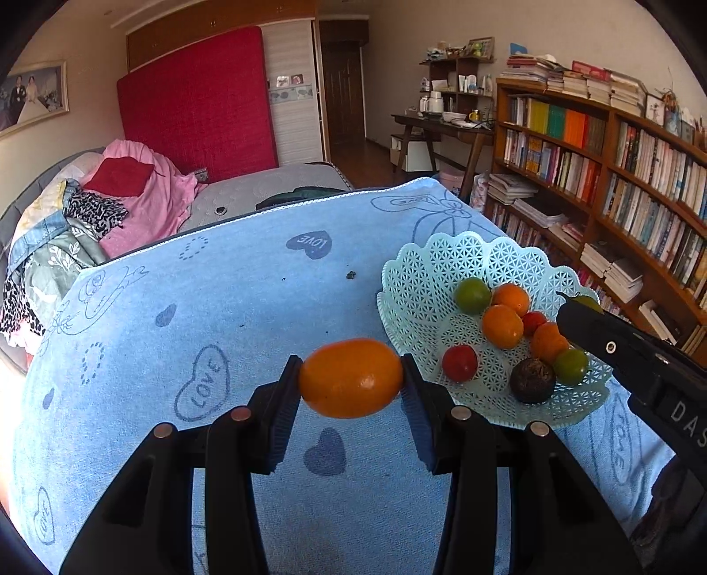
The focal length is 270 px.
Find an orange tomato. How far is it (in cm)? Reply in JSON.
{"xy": [352, 378], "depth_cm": 10.0}
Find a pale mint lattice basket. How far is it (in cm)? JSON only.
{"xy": [423, 322], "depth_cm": 23.5}
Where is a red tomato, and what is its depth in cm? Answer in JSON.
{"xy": [460, 364], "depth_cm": 18.3}
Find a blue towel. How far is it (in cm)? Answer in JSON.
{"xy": [217, 306], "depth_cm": 28.6}
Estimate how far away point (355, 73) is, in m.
4.019
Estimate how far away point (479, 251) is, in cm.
26.8
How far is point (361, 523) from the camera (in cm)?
12.7
